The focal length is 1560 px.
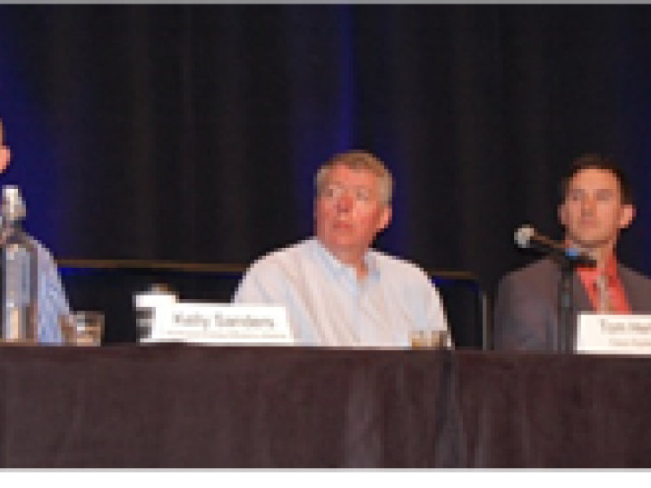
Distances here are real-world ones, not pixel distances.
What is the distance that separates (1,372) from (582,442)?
0.90 m

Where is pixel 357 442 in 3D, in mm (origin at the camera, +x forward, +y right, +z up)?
(2344, 49, -299)

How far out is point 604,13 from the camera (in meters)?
6.13

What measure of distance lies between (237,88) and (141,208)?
22.4 inches

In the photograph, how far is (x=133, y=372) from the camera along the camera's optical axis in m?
2.26

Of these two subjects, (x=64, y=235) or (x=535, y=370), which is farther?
(x=64, y=235)

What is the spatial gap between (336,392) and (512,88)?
3805 mm

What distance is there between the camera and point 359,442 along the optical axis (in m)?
2.34

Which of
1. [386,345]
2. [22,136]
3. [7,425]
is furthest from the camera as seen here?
[22,136]

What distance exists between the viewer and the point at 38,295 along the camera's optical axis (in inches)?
118

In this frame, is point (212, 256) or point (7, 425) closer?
point (7, 425)

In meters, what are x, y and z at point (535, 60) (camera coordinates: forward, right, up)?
(6.04, 0.82, 0.71)

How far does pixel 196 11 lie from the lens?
18.5 ft

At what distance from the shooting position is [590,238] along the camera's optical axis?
378 cm

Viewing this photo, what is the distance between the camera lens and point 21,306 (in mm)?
2615

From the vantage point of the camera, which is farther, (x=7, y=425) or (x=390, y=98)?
(x=390, y=98)

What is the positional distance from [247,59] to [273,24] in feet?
0.57

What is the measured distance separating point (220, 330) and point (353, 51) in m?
3.49

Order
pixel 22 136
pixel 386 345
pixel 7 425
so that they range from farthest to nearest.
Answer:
1. pixel 22 136
2. pixel 386 345
3. pixel 7 425

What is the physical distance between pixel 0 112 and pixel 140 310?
2.98m

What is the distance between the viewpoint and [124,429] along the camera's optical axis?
7.31 feet

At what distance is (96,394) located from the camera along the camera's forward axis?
2.23 metres

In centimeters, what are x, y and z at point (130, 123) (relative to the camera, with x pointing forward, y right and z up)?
(550, -68, 42)
